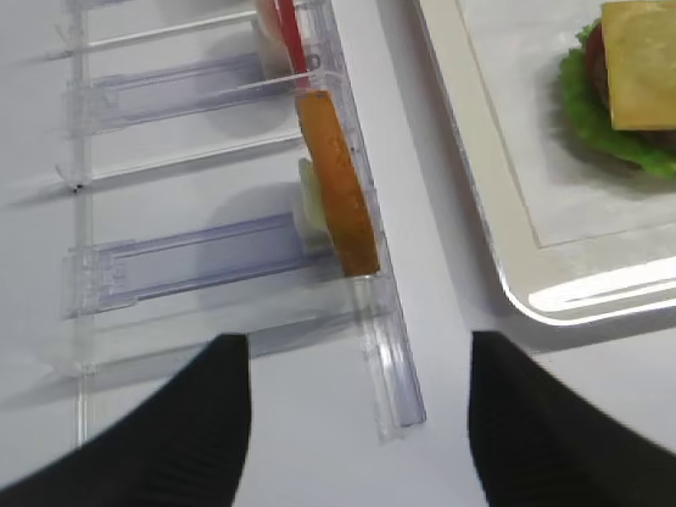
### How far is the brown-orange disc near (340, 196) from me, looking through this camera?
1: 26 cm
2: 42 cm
1

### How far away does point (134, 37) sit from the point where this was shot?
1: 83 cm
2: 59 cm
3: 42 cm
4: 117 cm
3

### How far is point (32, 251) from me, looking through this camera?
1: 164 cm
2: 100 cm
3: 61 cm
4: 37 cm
4

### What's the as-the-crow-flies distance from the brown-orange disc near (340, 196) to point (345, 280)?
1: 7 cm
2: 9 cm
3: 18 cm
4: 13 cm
2

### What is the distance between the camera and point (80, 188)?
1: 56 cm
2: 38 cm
2

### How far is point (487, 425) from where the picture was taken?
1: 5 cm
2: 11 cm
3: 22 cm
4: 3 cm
2

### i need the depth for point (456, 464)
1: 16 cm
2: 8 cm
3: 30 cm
3

